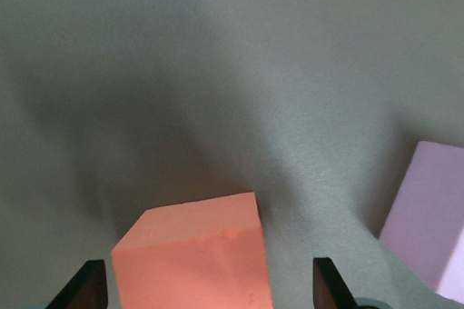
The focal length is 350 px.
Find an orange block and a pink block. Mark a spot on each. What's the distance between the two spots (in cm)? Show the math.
Orange block: pixel (190, 262), depth ≈ 13.4 cm
Pink block: pixel (454, 221), depth ≈ 14.7 cm
Difference across the image ≈ 11.1 cm
Depth difference = 14.7 - 13.4 = 1.3 cm
Total distance = √(difference across the image² + depth difference²) = √(11.1² + 1.3²) = 11.2 cm
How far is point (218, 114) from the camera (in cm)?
19.3
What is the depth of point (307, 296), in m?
0.199
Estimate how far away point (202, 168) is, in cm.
19.4
